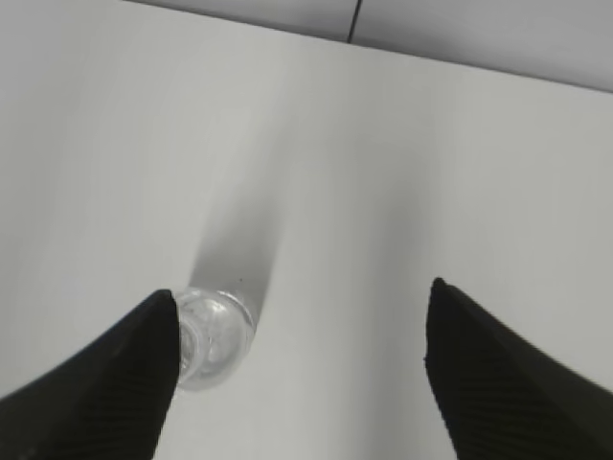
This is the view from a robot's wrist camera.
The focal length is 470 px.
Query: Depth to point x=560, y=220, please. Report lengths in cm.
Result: 40.0 centimeters
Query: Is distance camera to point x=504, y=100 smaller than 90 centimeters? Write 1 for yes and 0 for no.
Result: 1
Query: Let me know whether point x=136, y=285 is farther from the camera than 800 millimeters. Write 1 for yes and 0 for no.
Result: 0
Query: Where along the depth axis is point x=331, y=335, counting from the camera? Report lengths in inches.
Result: 14.7 inches
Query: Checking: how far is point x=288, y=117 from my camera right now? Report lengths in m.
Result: 0.408 meters
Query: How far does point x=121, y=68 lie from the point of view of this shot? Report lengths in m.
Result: 0.411 meters
